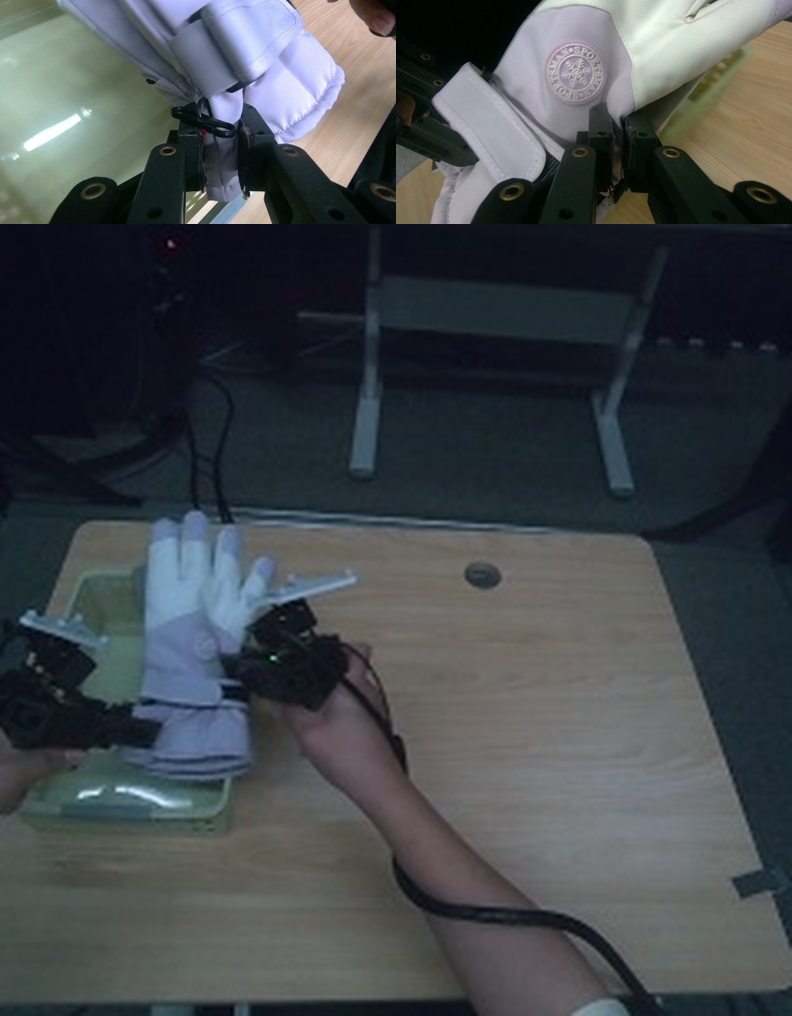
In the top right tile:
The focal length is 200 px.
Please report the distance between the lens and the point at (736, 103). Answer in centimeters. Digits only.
24.9
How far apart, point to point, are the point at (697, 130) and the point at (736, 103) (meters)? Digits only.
0.063
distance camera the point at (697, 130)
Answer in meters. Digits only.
0.242
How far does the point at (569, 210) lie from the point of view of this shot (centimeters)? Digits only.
4.9
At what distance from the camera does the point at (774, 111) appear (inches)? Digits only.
9.2
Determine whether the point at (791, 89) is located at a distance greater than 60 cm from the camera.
no
